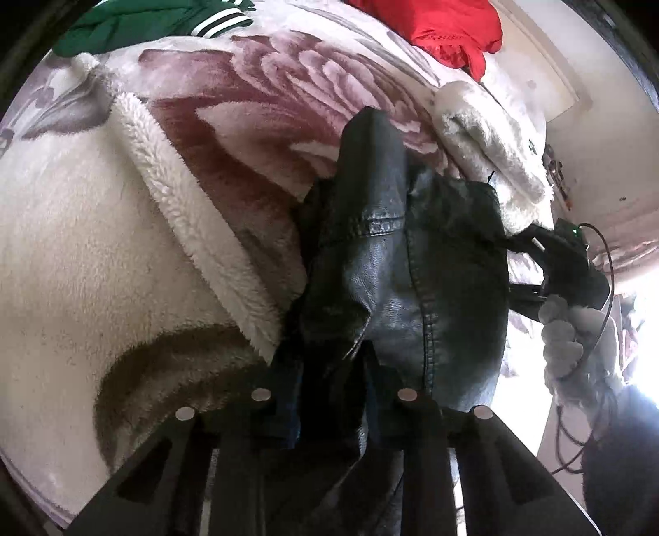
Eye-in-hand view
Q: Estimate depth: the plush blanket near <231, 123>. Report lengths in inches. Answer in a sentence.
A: The camera is separated from the plush blanket near <231, 123> by 7 in.
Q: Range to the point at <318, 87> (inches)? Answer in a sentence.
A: The point at <318, 87> sits 9 in from the camera.
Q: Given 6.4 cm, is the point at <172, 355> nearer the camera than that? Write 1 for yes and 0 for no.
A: 0
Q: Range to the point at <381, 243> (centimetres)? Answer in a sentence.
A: The point at <381, 243> is at a depth of 11 cm.
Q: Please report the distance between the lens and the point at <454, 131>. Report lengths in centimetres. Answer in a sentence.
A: The z-distance from the camera to the point at <454, 131> is 28 cm.
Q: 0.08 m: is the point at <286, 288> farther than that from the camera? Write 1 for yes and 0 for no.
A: 1
